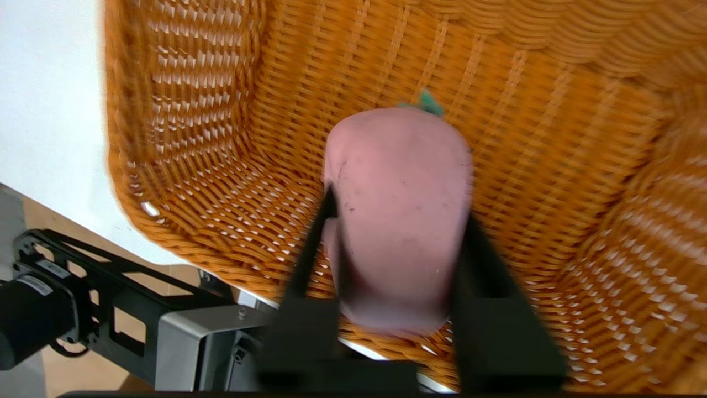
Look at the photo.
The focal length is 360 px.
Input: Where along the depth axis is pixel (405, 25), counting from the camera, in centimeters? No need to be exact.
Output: 23 cm.
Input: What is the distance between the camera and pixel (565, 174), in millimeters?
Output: 229 mm.
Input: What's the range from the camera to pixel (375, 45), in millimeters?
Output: 239 mm.
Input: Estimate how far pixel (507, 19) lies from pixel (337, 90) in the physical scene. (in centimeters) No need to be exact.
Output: 12 cm.
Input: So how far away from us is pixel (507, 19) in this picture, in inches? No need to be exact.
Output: 8 in.
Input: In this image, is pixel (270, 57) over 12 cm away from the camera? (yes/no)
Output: Yes.
